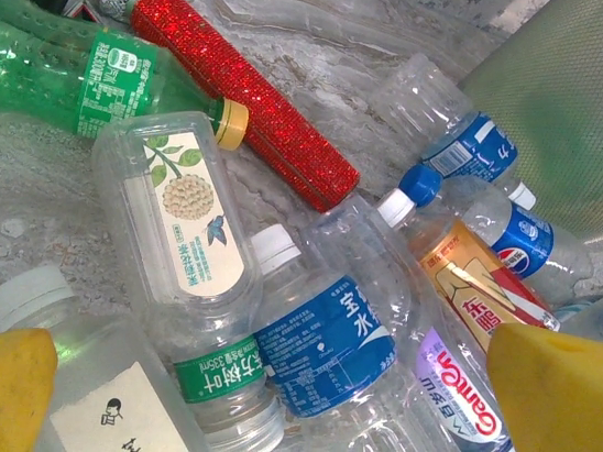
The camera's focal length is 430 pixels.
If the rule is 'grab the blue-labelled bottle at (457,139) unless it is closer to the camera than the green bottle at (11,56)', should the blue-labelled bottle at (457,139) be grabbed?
yes
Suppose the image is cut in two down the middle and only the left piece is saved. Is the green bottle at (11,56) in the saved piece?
yes
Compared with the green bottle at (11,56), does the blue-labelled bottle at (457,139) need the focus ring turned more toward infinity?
yes
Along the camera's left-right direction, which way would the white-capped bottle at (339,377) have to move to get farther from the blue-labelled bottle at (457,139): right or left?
left
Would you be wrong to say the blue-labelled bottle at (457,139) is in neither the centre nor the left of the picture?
no
